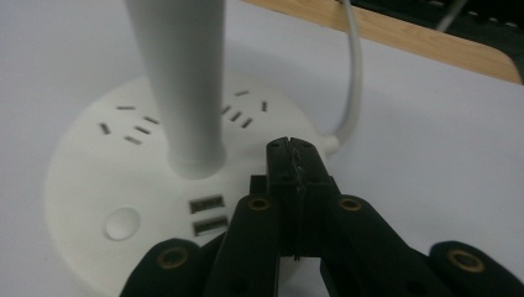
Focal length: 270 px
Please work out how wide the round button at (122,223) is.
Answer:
12 millimetres.
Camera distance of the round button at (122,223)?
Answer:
96 millimetres.
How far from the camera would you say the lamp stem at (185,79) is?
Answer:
72 millimetres.
